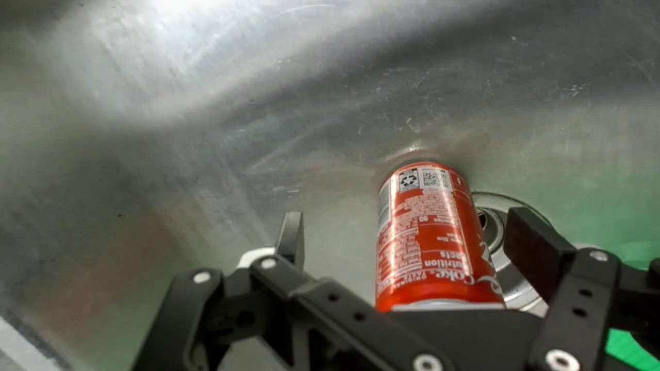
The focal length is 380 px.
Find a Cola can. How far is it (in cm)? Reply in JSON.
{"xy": [430, 237], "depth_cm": 16.4}
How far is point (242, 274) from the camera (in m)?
0.12
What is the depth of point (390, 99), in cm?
20.8
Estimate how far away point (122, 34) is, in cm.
20.4
